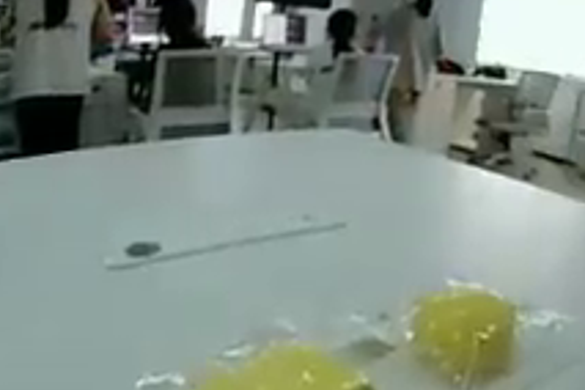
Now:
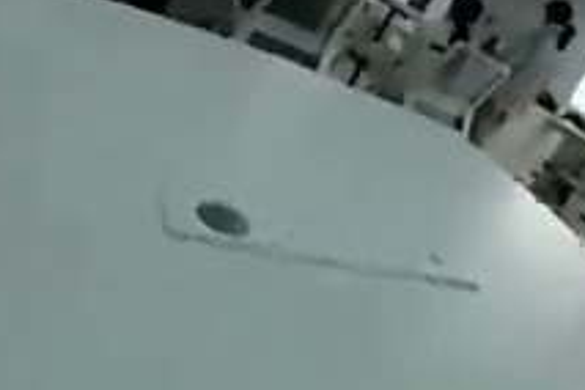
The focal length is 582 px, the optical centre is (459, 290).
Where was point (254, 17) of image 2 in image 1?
[155, 117]
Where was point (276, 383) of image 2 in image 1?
[185, 313]
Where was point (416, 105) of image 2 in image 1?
[328, 123]
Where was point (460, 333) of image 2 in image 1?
[325, 253]
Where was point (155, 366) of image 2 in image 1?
[111, 327]
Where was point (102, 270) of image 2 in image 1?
[71, 299]
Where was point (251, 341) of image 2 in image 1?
[168, 300]
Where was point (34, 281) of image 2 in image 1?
[33, 317]
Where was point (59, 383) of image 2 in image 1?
[58, 351]
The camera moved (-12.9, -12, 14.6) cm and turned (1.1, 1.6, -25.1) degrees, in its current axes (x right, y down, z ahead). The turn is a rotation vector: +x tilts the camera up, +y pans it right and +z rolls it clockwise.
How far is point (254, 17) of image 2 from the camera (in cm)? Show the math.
Match in image 1: (155, 117)
Lens distortion: too large to triangulate
Depth by eye: about 220.9 cm
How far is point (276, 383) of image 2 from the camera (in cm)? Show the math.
Match in image 1: (185, 313)
Lens distortion: too large to triangulate
Depth by eye: about 28.7 cm
